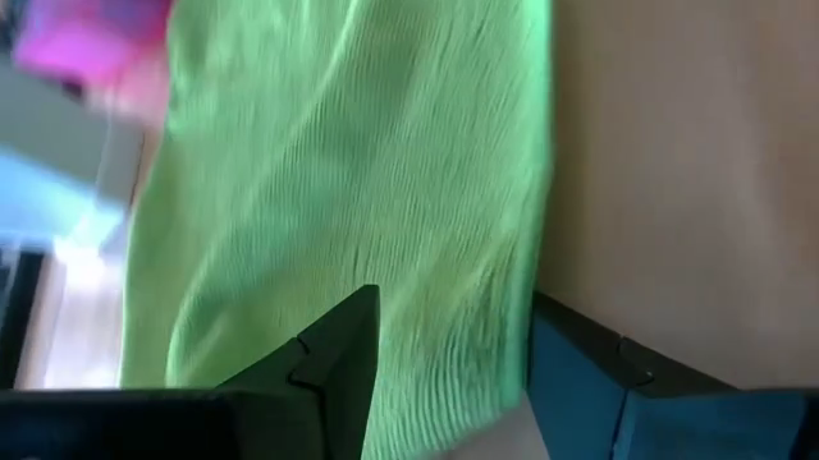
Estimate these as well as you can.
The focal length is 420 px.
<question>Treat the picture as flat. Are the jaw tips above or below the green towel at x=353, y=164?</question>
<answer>below</answer>
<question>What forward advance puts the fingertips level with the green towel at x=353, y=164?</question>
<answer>approximately 0.060m</answer>
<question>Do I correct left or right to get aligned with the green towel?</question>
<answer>left</answer>
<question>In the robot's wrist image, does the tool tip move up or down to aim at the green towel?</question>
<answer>up</answer>
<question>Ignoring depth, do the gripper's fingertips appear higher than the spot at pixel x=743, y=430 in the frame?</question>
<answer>yes</answer>
